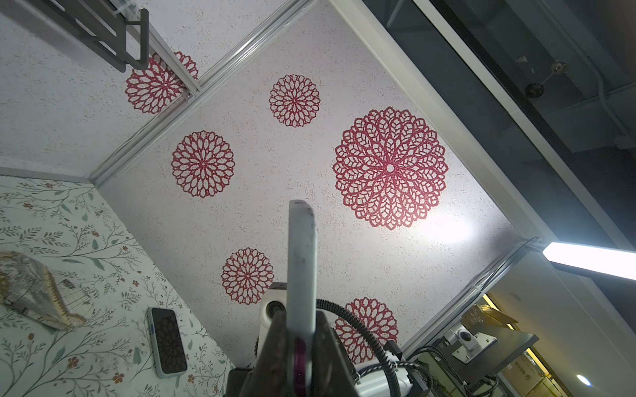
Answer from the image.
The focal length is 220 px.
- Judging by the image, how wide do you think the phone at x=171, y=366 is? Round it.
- Best guess: 7 centimetres.
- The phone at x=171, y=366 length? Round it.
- I'd guess 14 centimetres.
